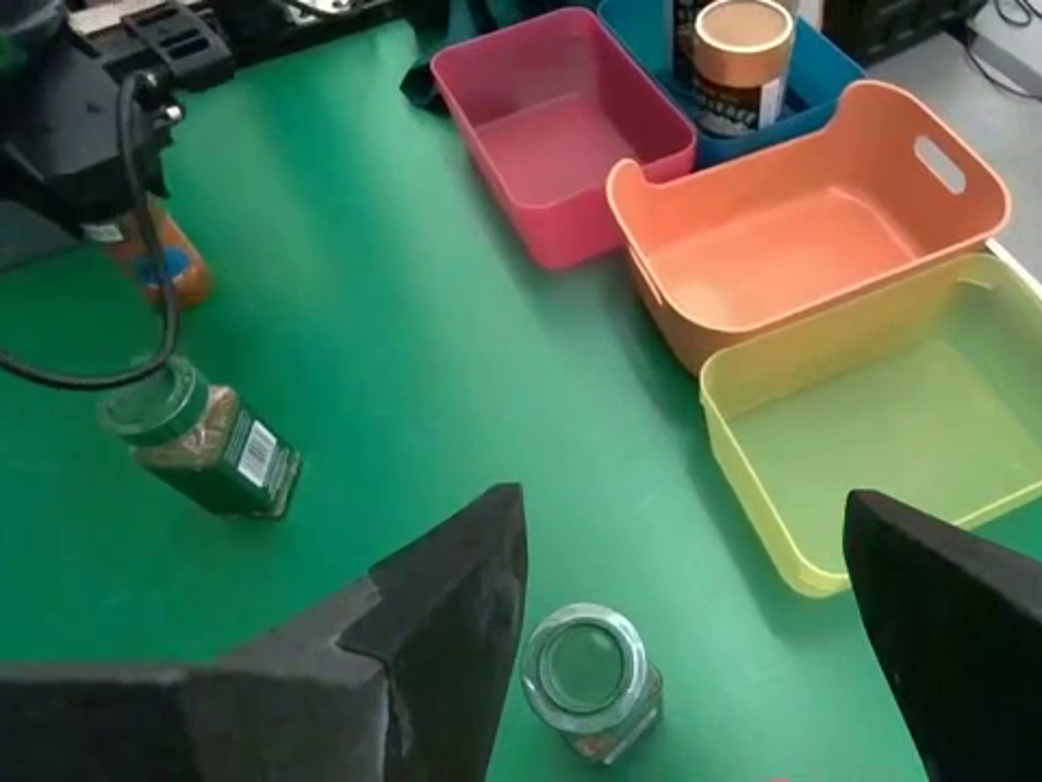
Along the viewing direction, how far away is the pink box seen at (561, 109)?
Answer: 0.570 m
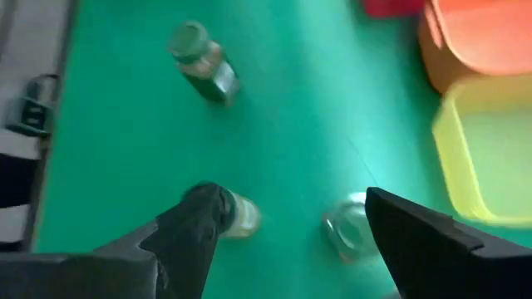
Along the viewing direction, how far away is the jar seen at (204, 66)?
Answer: 0.286 m
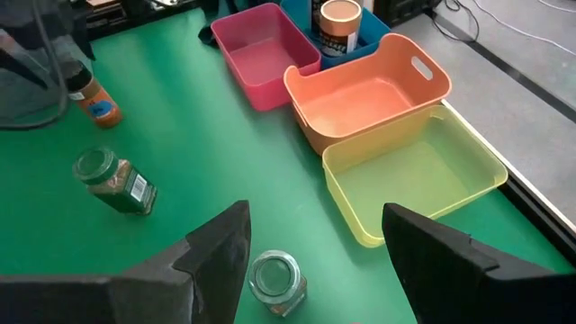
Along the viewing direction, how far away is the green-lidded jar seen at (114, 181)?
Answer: 0.330 m
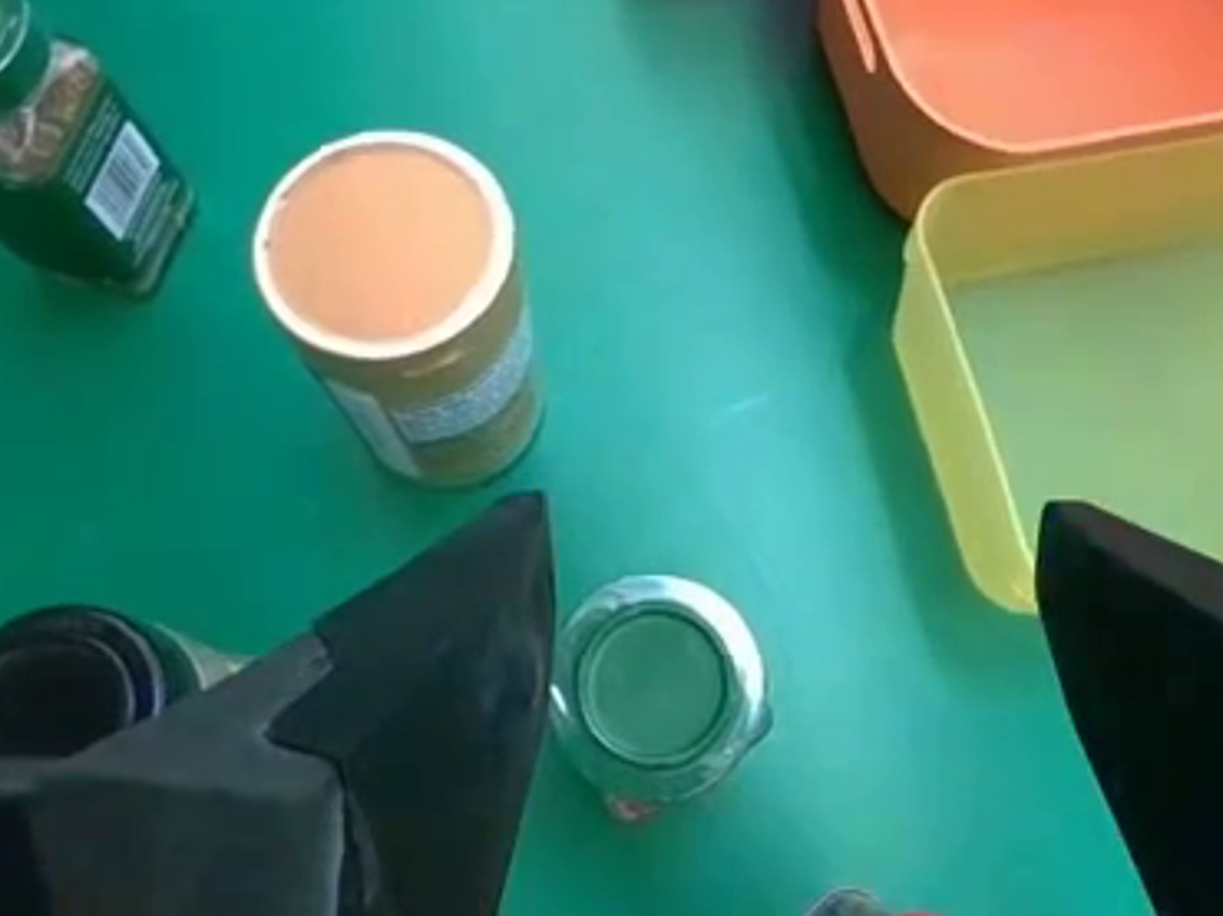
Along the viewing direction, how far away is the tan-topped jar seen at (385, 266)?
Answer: 0.241 m
